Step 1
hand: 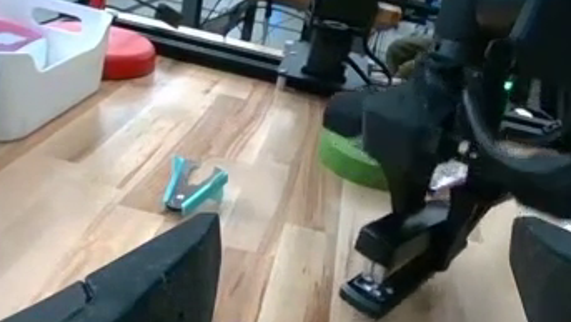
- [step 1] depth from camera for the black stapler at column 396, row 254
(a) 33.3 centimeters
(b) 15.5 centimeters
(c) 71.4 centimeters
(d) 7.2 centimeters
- (a) 33.3 centimeters
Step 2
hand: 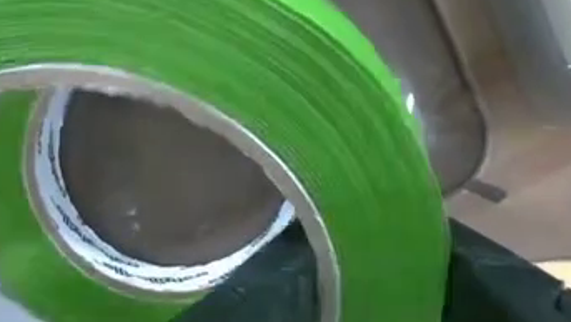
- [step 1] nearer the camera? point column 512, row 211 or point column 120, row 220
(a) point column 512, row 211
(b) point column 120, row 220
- (b) point column 120, row 220
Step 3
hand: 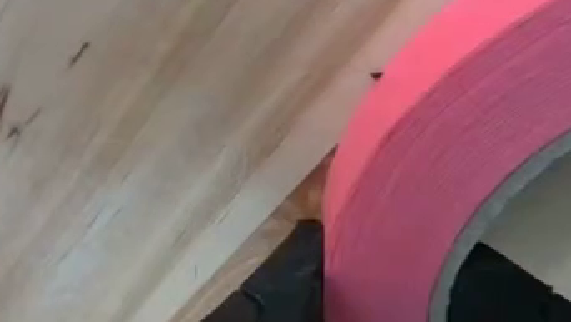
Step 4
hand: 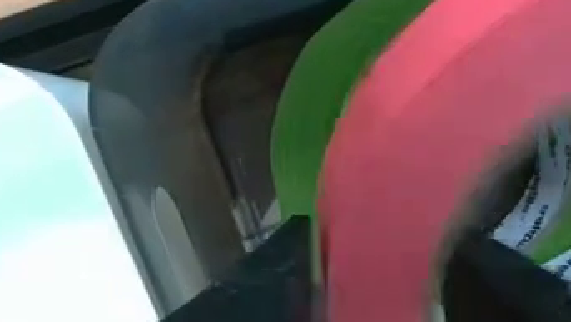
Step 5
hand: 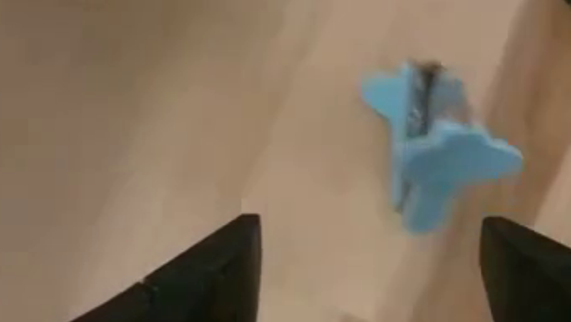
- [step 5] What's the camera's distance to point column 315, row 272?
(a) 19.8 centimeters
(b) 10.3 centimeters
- (a) 19.8 centimeters
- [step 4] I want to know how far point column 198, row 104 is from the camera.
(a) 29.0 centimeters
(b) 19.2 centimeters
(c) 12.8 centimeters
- (b) 19.2 centimeters
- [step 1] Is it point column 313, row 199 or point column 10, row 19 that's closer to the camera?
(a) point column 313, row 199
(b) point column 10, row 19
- (a) point column 313, row 199
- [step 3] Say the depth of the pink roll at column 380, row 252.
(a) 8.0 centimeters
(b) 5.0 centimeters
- (a) 8.0 centimeters
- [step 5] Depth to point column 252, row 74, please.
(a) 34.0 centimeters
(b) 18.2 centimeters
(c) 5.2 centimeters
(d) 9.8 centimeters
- (b) 18.2 centimeters
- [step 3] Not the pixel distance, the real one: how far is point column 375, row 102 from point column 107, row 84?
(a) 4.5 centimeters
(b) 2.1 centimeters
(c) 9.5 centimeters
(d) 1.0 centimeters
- (a) 4.5 centimeters
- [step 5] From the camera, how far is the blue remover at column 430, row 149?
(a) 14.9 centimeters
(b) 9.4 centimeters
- (a) 14.9 centimeters
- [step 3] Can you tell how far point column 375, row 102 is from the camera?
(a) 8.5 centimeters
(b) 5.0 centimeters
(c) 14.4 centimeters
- (a) 8.5 centimeters
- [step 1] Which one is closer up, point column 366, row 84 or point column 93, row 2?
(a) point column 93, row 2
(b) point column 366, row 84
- (a) point column 93, row 2
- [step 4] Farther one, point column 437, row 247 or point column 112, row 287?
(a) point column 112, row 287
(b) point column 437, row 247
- (a) point column 112, row 287
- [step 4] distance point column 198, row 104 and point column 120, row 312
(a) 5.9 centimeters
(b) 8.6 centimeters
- (b) 8.6 centimeters
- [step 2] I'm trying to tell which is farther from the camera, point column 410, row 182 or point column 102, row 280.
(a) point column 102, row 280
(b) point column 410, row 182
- (a) point column 102, row 280
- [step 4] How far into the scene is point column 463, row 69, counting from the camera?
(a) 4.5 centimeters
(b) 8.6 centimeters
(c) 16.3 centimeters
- (b) 8.6 centimeters
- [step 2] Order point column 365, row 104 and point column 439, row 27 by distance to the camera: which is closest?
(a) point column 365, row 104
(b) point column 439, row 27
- (a) point column 365, row 104
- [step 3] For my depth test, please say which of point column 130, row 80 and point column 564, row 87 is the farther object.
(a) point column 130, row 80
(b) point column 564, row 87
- (a) point column 130, row 80
